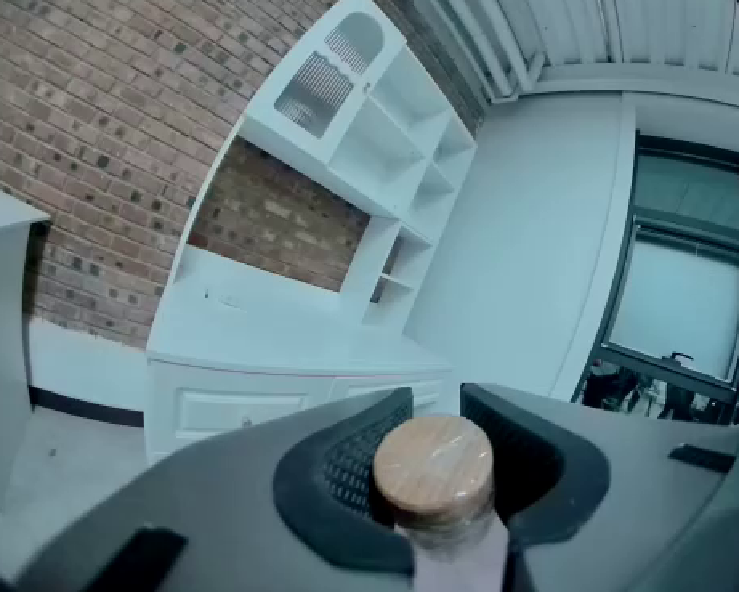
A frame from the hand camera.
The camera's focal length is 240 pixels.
Along the camera's viewing axis, the spot at <595, 85> is 76.1 cm out.
The white desk at <260, 348> is at a depth of 53.3 cm.
Taking depth into account, the white desk at <260, 348> and the spot at <303, 389> are 13.0 cm apart.
The depth of the spot at <534, 185> is 110.9 cm.
Comparing the spot at <398, 371> with the spot at <516, 105>, the object at greater depth is the spot at <516, 105>.
Of the spot at <415, 127> and the spot at <303, 389>, the one in front from the camera's view is the spot at <303, 389>.
